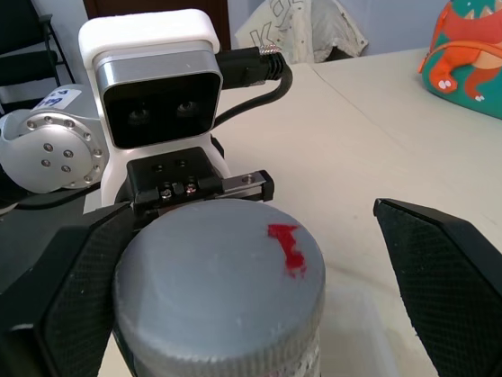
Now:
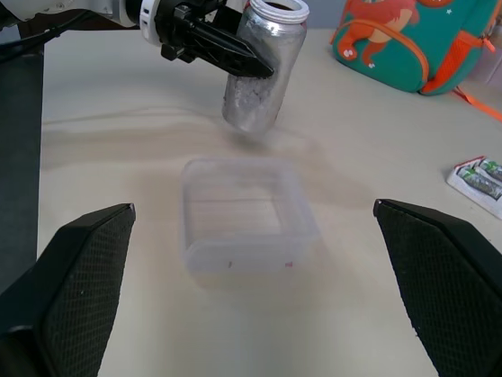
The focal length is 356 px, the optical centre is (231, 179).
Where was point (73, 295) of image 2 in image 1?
on the gripper
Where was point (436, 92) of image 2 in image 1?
out of view
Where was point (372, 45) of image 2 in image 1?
[478, 72]
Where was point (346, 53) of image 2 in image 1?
[442, 84]
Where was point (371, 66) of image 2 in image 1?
[479, 98]
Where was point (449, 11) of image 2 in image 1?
out of view
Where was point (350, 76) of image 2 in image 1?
[449, 114]
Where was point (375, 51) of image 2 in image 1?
[484, 80]
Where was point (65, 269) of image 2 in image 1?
on the gripper
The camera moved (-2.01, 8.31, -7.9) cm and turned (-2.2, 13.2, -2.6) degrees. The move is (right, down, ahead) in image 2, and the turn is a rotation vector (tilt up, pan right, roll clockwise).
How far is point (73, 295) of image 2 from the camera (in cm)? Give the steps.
Match in image 1: it moves with the camera, so can't triangulate
Estimated depth ≈ 6.3 cm
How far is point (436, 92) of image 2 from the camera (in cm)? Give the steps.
Match in image 1: out of view, so can't triangulate
Estimated depth ≈ 59.9 cm
